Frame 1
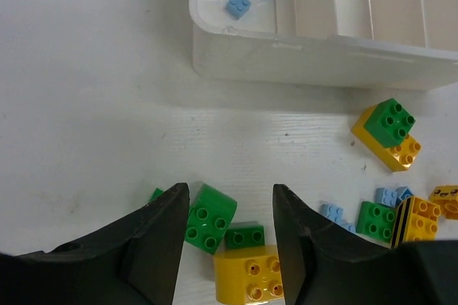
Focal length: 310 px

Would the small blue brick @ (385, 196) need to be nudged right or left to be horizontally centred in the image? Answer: Left.
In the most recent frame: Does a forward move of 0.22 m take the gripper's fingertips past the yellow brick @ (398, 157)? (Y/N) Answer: Y.
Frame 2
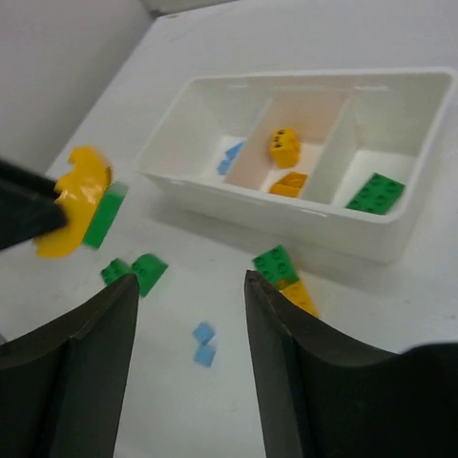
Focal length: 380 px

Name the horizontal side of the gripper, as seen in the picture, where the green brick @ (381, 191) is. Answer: Right.
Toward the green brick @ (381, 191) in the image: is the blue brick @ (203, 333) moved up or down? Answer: Up.
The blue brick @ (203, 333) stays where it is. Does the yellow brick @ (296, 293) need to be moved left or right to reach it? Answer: Left.
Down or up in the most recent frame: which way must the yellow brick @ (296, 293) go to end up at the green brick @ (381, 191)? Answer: Up.
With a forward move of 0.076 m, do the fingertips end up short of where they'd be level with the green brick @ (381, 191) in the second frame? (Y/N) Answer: Y.
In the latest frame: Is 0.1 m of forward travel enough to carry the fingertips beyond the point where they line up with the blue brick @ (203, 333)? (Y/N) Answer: Y.
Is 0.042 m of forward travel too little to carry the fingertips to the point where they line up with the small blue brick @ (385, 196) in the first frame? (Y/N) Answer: Y.
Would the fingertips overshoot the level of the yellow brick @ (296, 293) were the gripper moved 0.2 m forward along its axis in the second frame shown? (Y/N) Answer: Y.
